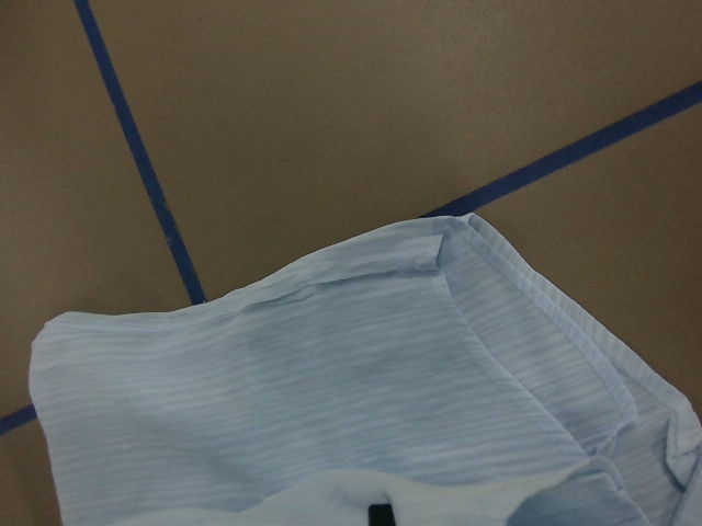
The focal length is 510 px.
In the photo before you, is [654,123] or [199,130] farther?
[199,130]

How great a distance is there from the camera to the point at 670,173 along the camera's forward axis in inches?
10.14

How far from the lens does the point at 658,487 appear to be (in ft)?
0.81

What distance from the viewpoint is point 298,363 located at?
0.942ft

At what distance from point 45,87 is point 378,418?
31.3 centimetres

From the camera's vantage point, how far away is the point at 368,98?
0.969 ft

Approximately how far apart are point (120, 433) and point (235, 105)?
0.701 feet

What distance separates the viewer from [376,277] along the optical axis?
0.28 meters

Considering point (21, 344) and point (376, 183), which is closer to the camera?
point (376, 183)

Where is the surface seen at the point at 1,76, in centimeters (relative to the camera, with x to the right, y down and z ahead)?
(-24.8, -13.1, 35.6)

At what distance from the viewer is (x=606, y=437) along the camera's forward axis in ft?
0.83

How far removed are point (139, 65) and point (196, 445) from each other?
0.801 feet

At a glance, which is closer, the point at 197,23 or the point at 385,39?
the point at 385,39

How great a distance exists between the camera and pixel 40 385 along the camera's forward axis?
316 millimetres

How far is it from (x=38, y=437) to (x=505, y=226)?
31.8cm

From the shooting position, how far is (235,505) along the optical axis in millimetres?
289

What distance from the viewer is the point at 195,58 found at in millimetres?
324

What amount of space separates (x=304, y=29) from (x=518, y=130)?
143 millimetres

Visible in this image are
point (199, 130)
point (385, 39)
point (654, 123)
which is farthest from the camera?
point (199, 130)

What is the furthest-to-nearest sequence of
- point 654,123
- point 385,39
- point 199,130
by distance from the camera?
point 199,130, point 385,39, point 654,123

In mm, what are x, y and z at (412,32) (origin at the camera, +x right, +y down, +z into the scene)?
(35, -133, 293)

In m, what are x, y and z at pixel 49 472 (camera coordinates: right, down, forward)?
(-0.192, 0.135, 0.321)

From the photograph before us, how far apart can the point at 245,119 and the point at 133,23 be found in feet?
0.36
